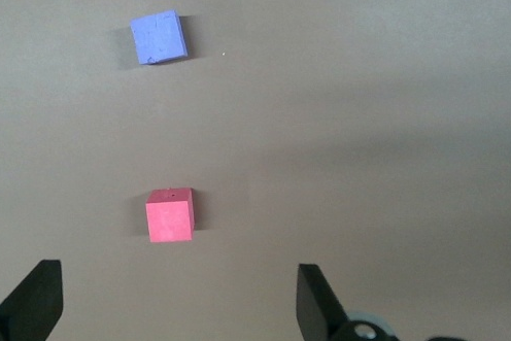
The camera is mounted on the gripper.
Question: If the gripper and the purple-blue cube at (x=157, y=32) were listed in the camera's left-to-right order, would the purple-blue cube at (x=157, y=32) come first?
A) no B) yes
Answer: B)

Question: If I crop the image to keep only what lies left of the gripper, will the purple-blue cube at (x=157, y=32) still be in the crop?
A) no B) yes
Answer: B)

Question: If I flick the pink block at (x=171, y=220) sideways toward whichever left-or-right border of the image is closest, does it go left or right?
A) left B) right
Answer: A)

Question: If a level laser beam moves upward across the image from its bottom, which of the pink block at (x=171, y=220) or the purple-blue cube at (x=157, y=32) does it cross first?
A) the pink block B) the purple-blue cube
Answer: A)

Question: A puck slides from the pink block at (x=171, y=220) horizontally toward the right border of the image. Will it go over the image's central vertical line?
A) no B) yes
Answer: B)

